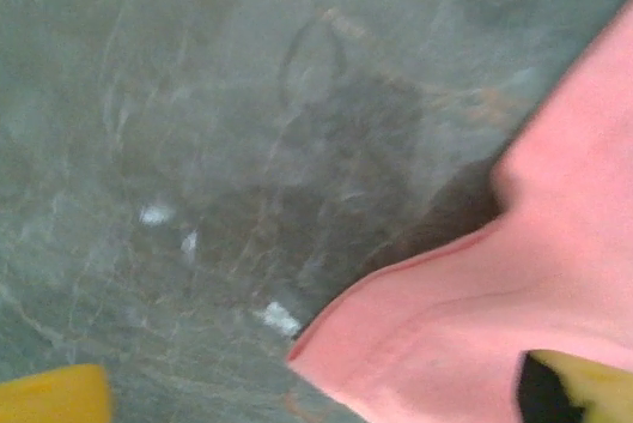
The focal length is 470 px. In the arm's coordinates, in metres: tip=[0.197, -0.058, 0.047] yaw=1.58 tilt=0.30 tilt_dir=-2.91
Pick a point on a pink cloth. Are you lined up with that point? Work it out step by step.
Pink cloth: pixel (582, 270)
Spot straight below the gripper: (321, 301)
Offset right in the image ≈ 0.069 m
Offset up in the image ≈ 0.010 m
Image right, in the arm's axes = (cos(yaw), sin(yaw)) = (cos(1.58), sin(1.58)) = (-0.009, 1.000)
Image up, in the arm's axes = (-sin(yaw), cos(yaw)) = (-1.000, -0.009)
Move = offset right × image right + offset up × image up = 0.069 × (-0.009, 1.000) + 0.010 × (-1.000, -0.009) = (-0.011, 0.069) m
New position = tip + move = (0.197, -0.058) + (-0.011, 0.069) = (0.186, 0.011) m
Length of the move = √((-0.011)² + 0.069²) = 0.070 m
Lined up (within 0.02 m)? 0.070 ≥ 0.02, so no
